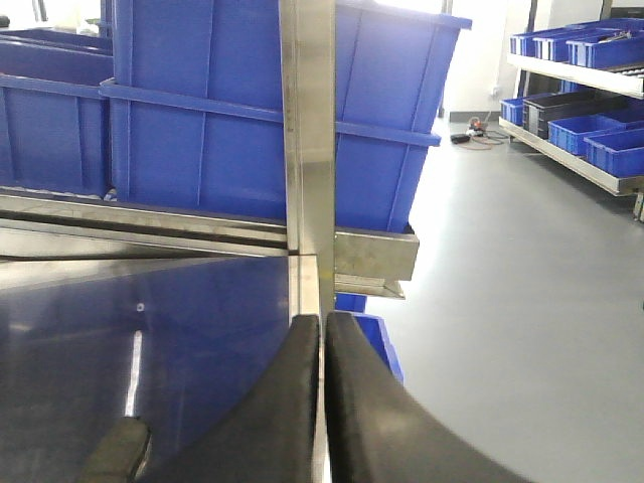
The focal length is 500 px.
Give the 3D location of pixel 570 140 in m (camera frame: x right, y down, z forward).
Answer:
(1.576, -0.548, 3.180)

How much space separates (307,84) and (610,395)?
5.125 feet

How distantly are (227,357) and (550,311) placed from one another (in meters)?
1.892

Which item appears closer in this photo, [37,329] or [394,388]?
[394,388]

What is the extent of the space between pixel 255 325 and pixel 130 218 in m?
0.285

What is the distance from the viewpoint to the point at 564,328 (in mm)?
1945

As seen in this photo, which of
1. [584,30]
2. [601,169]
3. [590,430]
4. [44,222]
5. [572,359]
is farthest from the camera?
[584,30]

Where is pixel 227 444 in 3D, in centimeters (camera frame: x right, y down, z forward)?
(-1.3, 2.9, 6.7)

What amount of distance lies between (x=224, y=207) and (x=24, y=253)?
10.47 inches

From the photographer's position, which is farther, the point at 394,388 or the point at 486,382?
the point at 486,382

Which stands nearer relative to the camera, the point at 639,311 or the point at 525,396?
the point at 525,396

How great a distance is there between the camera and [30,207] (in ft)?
2.207

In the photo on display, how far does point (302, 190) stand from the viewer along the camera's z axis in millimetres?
635

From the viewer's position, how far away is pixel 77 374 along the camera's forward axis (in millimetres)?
444

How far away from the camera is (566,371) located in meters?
1.715

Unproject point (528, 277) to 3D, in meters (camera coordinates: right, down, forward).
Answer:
(0.949, 0.233, 2.292)

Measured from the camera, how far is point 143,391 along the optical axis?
16.76 inches

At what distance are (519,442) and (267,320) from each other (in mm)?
1223

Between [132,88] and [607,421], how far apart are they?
5.229ft

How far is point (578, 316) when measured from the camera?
6.608 ft

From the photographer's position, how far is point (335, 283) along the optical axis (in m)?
0.756

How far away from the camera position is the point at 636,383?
1653mm

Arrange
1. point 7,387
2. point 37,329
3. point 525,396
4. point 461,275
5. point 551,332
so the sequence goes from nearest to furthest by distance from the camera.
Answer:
point 7,387 → point 37,329 → point 525,396 → point 551,332 → point 461,275
